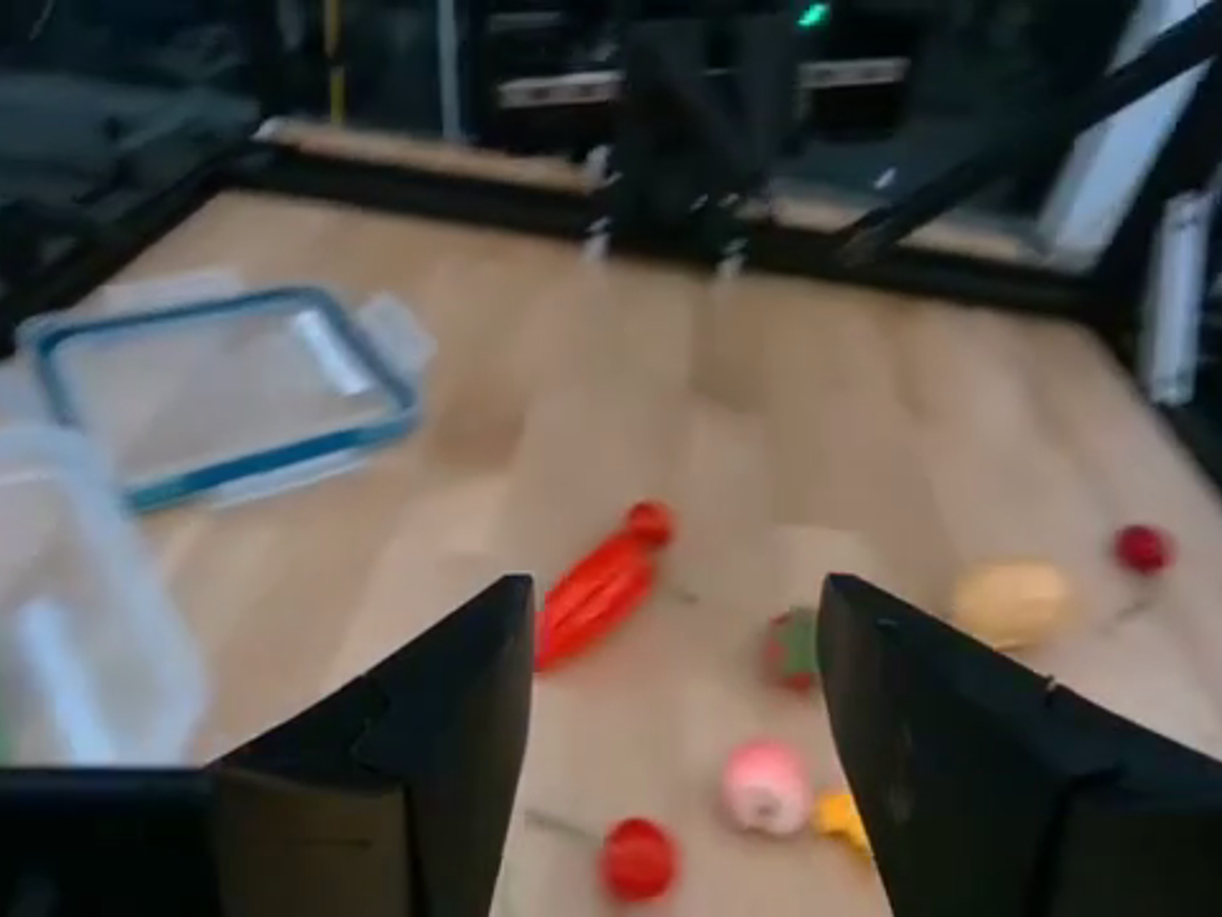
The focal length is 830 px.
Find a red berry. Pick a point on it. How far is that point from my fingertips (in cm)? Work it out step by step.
Where the fingertips would meet: pixel (669, 612), depth ≈ 11.0 cm
Red berry: pixel (640, 852), depth ≈ 26.2 cm
Ahead = object depth − fingertip depth = 26.2 − 11.0 = 15.2 cm
Right of the fingertips ≈ 0.5 cm
Down from the fingertips ≈ 10.3 cm
Straight-line distance = √(ahead² + right² + down²) = √(15.2² + 0.5² + 10.3²) = 18.4 cm
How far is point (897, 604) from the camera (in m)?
0.092
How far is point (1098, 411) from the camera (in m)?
0.571
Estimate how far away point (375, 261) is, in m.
0.600
